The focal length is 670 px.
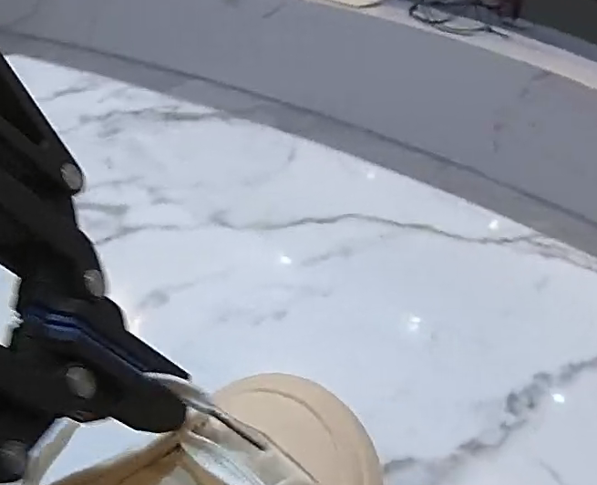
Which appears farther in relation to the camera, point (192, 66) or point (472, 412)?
point (192, 66)

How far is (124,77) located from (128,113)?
1.415 m

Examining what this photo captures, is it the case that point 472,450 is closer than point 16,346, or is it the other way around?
point 16,346

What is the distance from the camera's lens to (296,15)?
1.700 meters

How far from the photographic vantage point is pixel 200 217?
0.521 metres

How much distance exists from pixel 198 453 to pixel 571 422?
0.246 m

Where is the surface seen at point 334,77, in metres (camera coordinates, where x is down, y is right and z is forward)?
(-0.425, 0.096, 1.720)

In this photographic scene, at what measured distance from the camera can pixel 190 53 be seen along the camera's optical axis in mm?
1943

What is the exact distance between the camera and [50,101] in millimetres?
706

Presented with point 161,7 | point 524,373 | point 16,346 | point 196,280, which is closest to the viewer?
point 16,346

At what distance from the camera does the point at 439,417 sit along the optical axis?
0.368m

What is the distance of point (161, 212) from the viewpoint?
20.45 inches

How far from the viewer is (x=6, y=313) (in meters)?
0.405

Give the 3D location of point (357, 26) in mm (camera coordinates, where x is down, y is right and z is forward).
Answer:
(-532, 148, 1622)

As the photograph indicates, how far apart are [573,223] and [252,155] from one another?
1.083 meters

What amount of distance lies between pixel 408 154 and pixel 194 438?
148.5 cm

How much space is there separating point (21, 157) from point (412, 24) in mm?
1528

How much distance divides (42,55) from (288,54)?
94.0cm

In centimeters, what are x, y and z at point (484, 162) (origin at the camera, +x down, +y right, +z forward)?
(-19.7, 44.0, 158.2)

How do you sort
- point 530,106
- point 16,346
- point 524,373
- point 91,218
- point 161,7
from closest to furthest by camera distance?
1. point 16,346
2. point 524,373
3. point 91,218
4. point 530,106
5. point 161,7

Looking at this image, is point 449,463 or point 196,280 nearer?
point 449,463

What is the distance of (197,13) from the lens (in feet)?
6.124

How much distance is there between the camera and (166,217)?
0.516m
